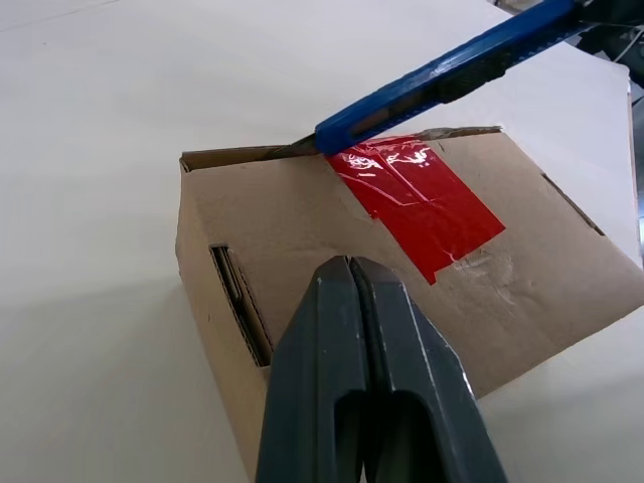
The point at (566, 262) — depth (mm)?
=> 135 millimetres
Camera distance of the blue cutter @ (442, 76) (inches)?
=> 5.0 inches
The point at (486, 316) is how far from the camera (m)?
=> 0.114 metres
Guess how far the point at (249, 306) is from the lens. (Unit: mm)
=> 94 millimetres
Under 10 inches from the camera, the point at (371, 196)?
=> Yes
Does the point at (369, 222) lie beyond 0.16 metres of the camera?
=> No
